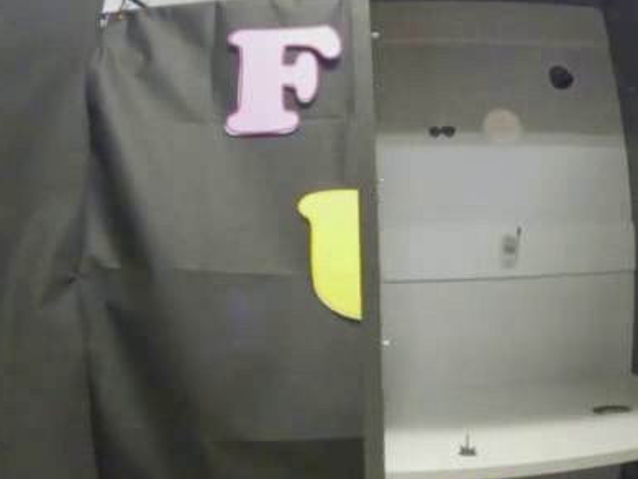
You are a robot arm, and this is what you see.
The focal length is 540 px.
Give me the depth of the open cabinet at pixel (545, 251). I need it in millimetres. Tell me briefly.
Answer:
660mm.
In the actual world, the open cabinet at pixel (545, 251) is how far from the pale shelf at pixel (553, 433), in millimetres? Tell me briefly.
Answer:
That's roughly 295mm.
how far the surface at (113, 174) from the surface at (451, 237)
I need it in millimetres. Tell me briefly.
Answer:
Around 771mm, point to point.
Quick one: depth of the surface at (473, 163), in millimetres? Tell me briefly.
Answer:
I'd say 677mm.
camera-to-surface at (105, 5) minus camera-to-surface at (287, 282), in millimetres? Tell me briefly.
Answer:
186mm behind.
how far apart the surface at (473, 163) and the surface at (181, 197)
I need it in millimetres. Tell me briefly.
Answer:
About 653mm apart.
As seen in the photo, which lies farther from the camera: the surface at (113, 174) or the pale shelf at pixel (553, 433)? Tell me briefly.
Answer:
The surface at (113, 174) is the farther one.
